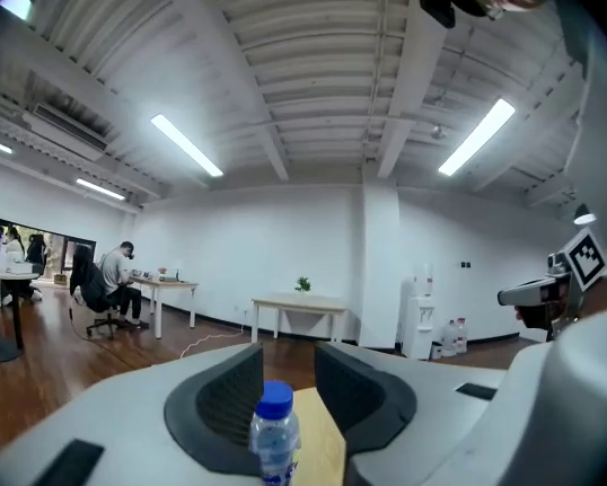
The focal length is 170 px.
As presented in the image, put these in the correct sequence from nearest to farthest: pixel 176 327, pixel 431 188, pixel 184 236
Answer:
pixel 176 327
pixel 431 188
pixel 184 236

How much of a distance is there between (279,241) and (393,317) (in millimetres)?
2010

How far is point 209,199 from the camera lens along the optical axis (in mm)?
3032

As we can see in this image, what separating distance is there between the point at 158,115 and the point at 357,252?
285.7 centimetres

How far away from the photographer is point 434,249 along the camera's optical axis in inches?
92.00

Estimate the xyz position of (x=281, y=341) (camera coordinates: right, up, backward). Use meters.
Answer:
(-0.305, -1.442, -2.264)

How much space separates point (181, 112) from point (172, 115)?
0.159 meters

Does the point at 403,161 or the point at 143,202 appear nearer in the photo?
the point at 403,161

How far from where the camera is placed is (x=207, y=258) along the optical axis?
9.219 feet

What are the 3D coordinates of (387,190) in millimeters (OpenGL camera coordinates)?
(1264, 802, -2431)

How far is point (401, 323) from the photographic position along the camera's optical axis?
2.210m

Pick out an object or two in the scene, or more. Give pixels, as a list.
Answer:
- bottle (274,447)

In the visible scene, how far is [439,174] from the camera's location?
229.8 cm

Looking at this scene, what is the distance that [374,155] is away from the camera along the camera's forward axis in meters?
2.393

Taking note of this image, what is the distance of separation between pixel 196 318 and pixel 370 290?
2.972 metres

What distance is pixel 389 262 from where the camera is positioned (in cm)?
225.8

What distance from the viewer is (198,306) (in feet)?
8.773

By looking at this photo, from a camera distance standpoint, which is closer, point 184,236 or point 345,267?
point 345,267
